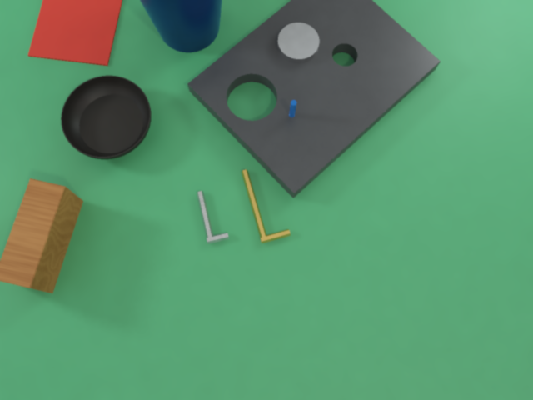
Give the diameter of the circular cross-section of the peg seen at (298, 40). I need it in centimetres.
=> 4
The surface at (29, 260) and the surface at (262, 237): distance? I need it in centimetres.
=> 20
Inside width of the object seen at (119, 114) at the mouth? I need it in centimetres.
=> 8
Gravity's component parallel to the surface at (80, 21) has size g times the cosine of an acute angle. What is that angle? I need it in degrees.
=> 90
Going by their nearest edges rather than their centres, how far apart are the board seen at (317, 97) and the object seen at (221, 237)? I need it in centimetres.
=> 6
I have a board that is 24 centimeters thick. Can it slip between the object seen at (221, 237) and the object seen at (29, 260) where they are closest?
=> No.
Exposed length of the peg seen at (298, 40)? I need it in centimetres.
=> 1
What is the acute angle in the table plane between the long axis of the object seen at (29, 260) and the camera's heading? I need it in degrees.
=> 10
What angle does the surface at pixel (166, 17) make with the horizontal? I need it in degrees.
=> 83
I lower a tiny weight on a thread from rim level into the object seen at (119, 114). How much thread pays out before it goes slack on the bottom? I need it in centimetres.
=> 2
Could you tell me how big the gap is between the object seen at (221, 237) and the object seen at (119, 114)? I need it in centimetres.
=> 7
